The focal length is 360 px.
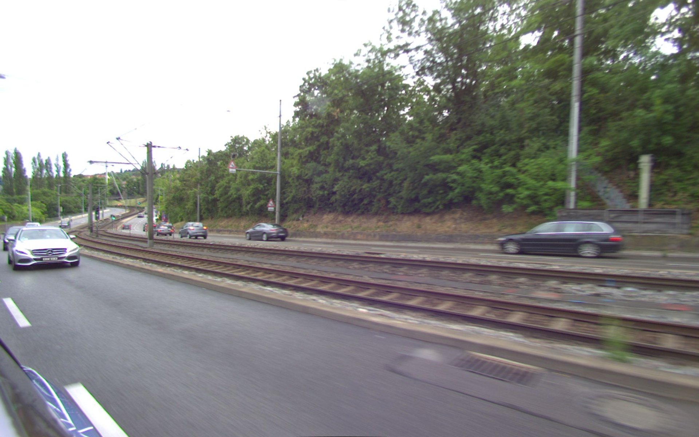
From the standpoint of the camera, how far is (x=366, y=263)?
468 inches

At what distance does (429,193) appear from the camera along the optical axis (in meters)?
23.0

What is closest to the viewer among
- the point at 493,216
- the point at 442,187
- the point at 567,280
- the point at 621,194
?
the point at 567,280

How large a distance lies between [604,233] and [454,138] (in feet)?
40.5

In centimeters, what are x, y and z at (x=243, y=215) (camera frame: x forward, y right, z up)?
(4257, -1177, 24)

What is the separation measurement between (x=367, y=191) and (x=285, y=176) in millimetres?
11827

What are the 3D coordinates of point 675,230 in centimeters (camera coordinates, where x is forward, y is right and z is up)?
(1426, 1302, -50)

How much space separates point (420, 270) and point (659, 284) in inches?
196

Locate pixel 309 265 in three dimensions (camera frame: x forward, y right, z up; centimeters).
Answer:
(1211, -113, -156)

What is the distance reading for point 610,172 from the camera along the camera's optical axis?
18338mm

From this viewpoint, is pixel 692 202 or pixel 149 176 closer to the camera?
pixel 692 202

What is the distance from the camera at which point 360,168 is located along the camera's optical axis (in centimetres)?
2828

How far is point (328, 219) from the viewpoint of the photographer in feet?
98.0

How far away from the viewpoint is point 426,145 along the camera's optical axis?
838 inches

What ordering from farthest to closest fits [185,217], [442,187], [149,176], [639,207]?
1. [185,217]
2. [149,176]
3. [442,187]
4. [639,207]

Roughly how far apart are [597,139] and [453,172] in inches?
292

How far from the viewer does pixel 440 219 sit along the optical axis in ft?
72.8

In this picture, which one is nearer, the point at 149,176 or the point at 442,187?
the point at 442,187

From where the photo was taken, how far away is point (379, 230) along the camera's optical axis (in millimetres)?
24428

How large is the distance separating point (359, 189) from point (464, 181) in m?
8.41

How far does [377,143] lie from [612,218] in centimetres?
1582

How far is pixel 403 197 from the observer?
24.6 metres

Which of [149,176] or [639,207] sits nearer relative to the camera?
[639,207]
